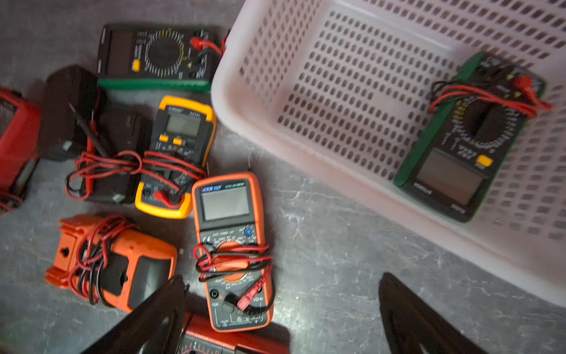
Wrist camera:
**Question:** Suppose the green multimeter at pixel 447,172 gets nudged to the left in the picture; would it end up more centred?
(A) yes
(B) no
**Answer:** A

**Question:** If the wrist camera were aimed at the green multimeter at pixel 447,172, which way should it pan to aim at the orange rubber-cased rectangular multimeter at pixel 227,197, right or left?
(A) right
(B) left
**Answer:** B

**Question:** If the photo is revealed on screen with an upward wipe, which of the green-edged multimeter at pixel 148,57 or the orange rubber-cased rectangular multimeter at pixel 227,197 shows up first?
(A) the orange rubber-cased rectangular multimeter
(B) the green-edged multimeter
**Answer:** A

